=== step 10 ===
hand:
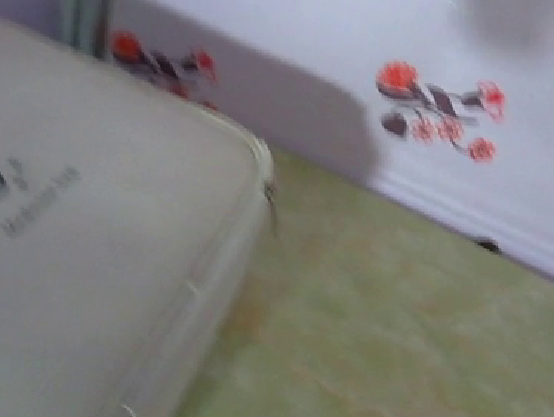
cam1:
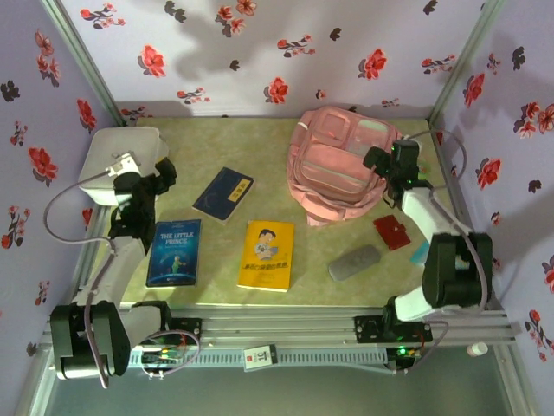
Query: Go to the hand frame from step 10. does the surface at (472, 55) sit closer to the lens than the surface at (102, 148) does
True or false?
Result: false
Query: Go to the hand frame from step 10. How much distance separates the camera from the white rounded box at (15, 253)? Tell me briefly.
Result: 25.1 cm or so.
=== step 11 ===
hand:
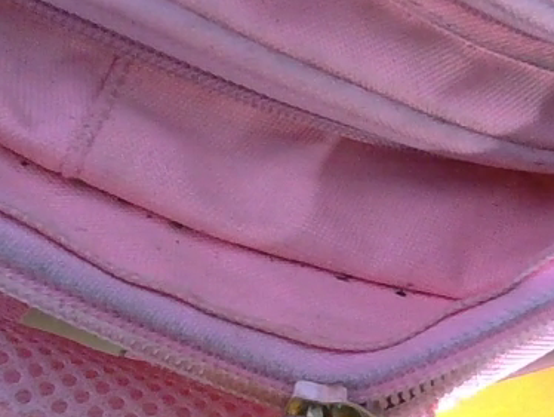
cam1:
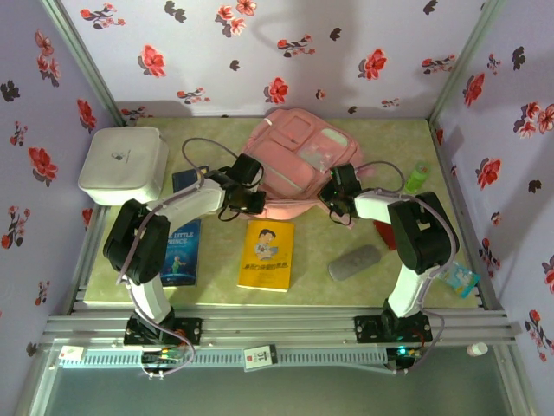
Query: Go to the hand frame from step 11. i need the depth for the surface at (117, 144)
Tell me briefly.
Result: 9.5 cm.
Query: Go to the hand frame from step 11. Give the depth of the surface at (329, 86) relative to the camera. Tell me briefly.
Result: Estimated at 10.0 cm.
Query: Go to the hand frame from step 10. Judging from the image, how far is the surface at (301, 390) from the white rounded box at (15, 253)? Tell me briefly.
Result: That's roughly 18.7 cm.
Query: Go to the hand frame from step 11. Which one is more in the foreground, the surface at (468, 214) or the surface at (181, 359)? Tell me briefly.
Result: The closer one is the surface at (181, 359).
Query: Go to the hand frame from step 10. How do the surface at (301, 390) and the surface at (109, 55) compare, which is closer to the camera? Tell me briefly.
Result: Going with the surface at (301, 390).
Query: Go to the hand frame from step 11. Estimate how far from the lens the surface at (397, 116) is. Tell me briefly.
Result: 10.4 cm or so.
